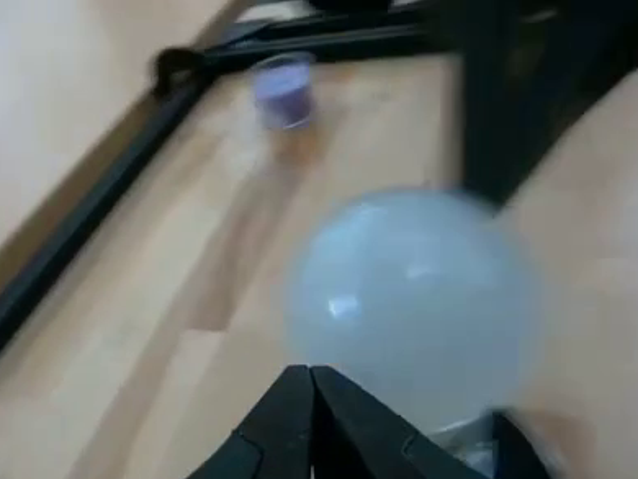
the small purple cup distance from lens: 43.1 cm
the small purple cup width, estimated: 4.9 cm
